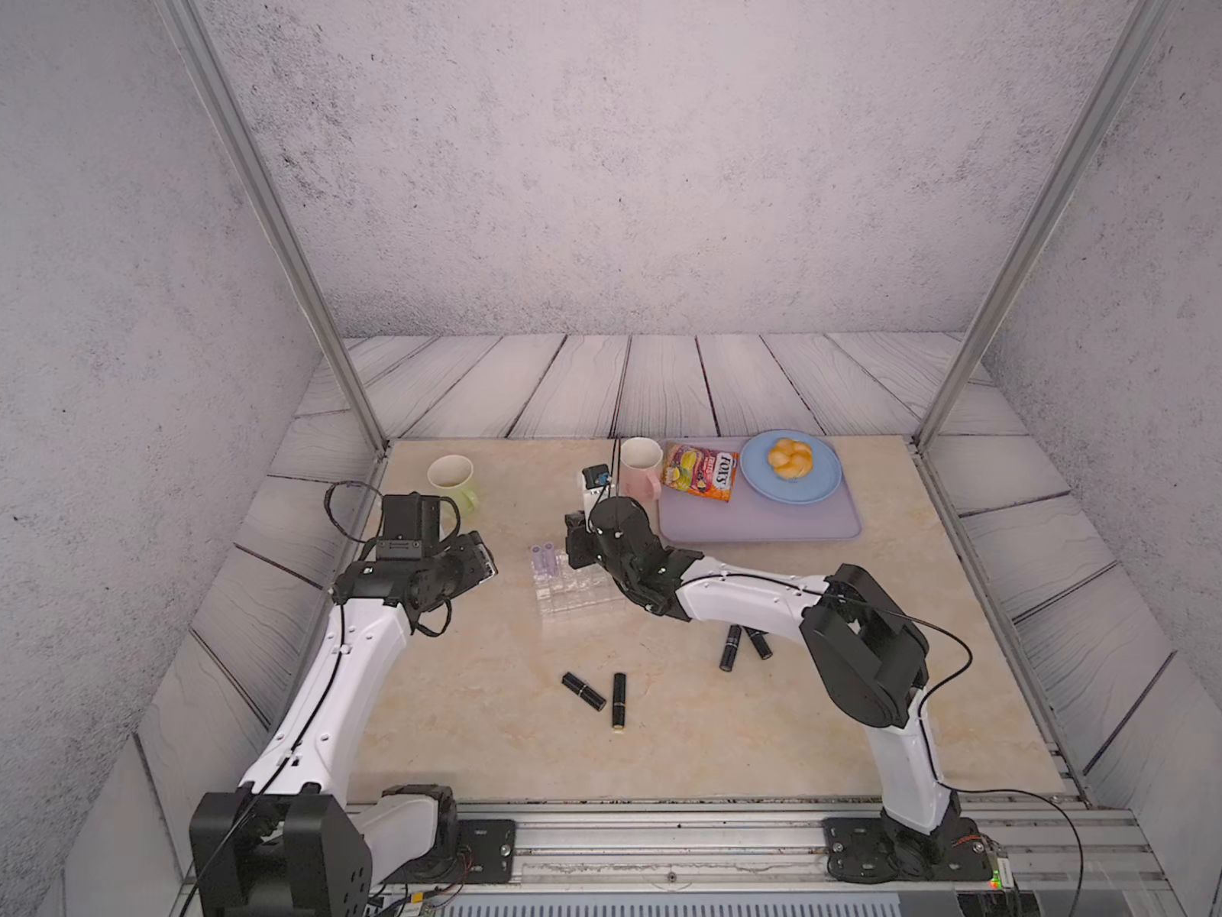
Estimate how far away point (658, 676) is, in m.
0.906
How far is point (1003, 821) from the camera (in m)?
0.776
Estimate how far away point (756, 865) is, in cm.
73.9
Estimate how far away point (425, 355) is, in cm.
111.1
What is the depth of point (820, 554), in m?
1.052
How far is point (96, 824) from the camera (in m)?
0.590
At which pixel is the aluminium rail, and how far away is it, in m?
(612, 846), 0.759 m
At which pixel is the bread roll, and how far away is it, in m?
(790, 459), 1.151 m
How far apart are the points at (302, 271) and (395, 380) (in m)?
0.259
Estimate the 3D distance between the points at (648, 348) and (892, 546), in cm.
58.2
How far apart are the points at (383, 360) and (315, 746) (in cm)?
84.8
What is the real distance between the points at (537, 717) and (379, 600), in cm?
41.4
